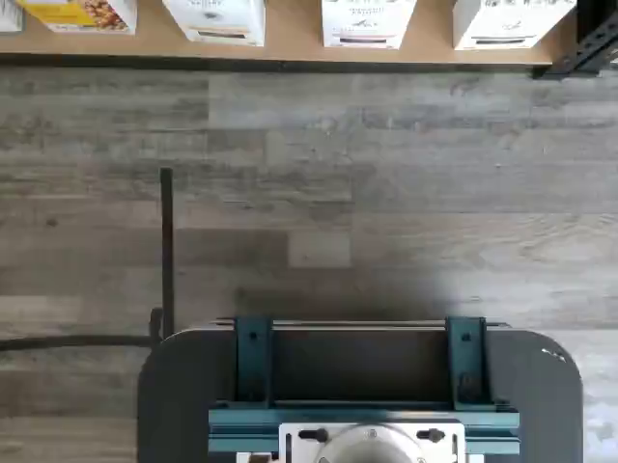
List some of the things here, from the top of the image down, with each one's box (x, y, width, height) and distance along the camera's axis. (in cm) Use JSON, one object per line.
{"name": "white box", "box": [453, 0, 123, 50], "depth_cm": 80.4}
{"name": "white box", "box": [322, 0, 94, 49], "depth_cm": 81.3}
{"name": "black metal shelf", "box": [533, 0, 85, 80], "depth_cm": 79.9}

